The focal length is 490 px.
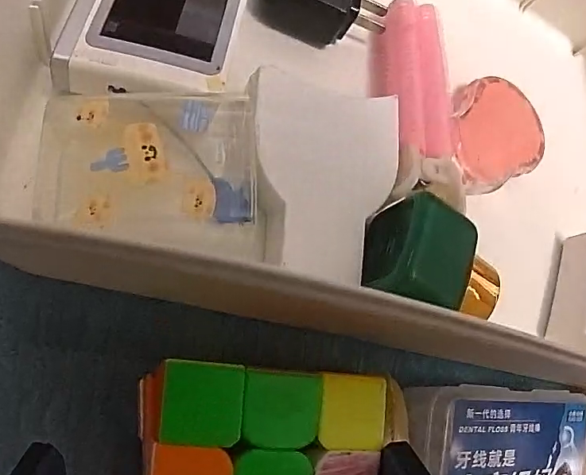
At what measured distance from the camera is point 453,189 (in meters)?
0.179

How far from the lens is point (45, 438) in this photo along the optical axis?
0.405 feet

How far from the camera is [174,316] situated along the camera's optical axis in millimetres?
148

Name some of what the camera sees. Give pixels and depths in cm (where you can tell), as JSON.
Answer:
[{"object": "clear case", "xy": [150, 159]}, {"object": "white bin", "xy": [133, 260]}, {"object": "green bottle", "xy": [419, 251], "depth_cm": 15.1}]

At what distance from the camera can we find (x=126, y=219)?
14.2 centimetres

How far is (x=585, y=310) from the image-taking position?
198 millimetres

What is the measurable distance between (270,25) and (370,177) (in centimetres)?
7.8

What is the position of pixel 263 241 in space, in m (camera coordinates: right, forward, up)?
(-0.010, 0.159, -0.001)

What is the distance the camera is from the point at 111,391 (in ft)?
0.443

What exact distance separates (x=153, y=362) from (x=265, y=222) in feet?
0.190

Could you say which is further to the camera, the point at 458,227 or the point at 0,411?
the point at 458,227

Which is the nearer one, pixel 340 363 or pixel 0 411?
pixel 0 411

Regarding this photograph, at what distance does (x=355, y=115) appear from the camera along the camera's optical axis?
0.576ft

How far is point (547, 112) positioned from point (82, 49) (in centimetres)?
24.4

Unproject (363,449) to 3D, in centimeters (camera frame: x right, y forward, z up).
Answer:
(1.9, 11.0, -5.1)

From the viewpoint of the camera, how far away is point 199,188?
15.4cm

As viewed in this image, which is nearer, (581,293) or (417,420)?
(417,420)

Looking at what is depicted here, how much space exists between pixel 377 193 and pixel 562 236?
0.130 meters
